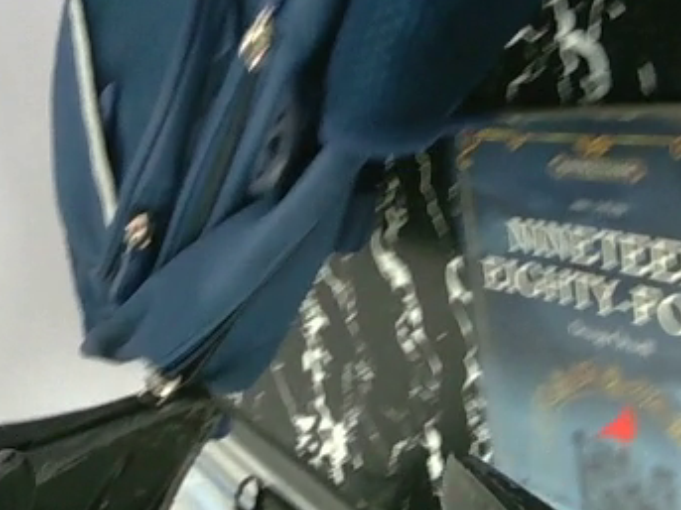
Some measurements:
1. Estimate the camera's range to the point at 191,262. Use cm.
27.1 cm
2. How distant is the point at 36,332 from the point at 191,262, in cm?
53.1 cm
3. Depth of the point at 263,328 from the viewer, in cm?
29.7 cm
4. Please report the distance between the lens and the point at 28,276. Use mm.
708 mm
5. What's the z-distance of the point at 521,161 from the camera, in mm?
333 mm
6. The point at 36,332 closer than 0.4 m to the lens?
No
